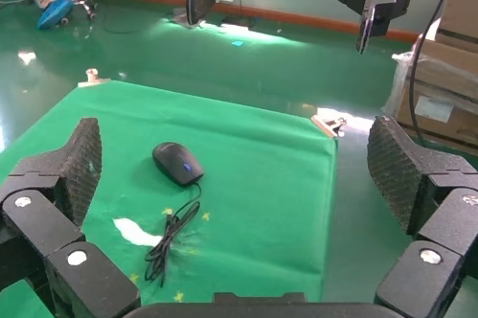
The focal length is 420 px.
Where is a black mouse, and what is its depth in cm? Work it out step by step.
Location: (176, 162)
Edges: (166, 174), (189, 151)
Apparent size = √((189 - 166)² + (174 - 151)²) = 33 px
True size ≈ 5.6 cm
Depth = focal length · true size / apparent size = 420 · 5.6 / 33 = 71.3 cm
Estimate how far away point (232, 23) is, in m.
2.784
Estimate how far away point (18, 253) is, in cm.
10.3
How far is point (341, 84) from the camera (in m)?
2.206
